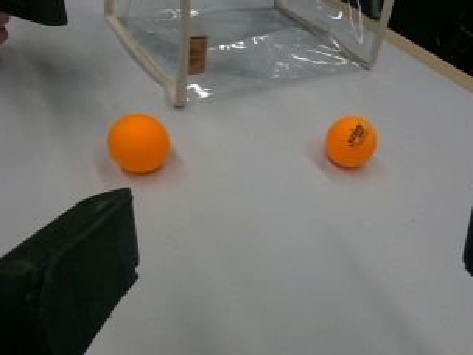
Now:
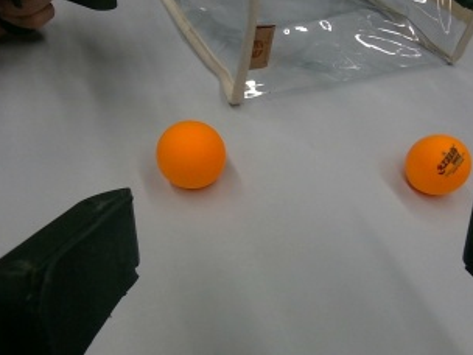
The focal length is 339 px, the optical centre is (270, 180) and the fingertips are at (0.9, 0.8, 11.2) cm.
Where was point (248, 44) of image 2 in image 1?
[184, 52]
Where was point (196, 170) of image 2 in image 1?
[144, 156]
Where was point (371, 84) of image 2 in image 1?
[299, 87]
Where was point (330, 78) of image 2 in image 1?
[264, 83]
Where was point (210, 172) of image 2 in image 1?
[157, 157]
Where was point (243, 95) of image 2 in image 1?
[185, 97]
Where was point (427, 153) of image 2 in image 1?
[340, 131]
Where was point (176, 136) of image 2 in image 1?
[124, 127]
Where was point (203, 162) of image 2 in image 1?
[149, 149]
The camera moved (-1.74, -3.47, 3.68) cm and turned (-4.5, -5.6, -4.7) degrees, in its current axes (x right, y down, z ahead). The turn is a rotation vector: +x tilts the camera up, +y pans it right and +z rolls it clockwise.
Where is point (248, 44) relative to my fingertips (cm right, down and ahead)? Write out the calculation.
Match in image 1: (184, 52)
Lens distortion: small
With the camera's turn undone = (184, 52) rotated by (4.5, 5.6, 4.7) degrees = (228, 18)
Parallax in y = 18 - 44 = -26 px
Pixels from centre = 18 - 180 = -162 px
Depth = (focal length * move down - pixels from centre * move ahead) / parallax = (339 * (-3.47) - (-162) * 3.68) / (-26) = (-1176.33 - (-596.16)) / (-26) = -580.17 / (-26) = 22.3 cm
Right of the camera = (x - centre x) * depth / focal length = (248 - 270) * 22.3 / 339 = -1.4 cm
Down from the camera = (y - centre y) * depth / focal length = (44 - 180) * 22.3 / 339 = -8.9 cm
Offset = (right, down, depth) - fingertips = (-1.4, -8.9, 22.3) - (0.9, 0.8, 11.2) = (-2.3, -9.7, 11.1) cm
Between the fingers? no
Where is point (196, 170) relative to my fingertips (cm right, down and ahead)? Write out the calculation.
Match in image 1: (144, 156)
Lens distortion: small
With the camera's turn undone = (144, 156) rotated by (4.5, 5.6, 4.7) degrees = (183, 121)
Parallax in y = 121 - 170 = -49 px
Pixels from centre = 121 - 180 = -59 px
Depth = (focal length * move down - pixels from centre * move ahead) / parallax = (339 * (-3.47) - (-59) * 3.68) / (-49) = (-1176.33 - (-217.12)) / (-49) = -959.21 / (-49) = 19.6 cm
Right of the camera = (x - centre x) * depth / focal length = (196 - 270) * 19.6 / 339 = -4.3 cm
Down from the camera = (y - centre y) * depth / focal length = (170 - 180) * 19.6 / 339 = -0.6 cm
Offset = (right, down, depth) - fingertips = (-4.3, -0.6, 19.6) - (0.9, 0.8, 11.2) = (-5.2, -1.4, 8.4) cm
Between the fingers? no
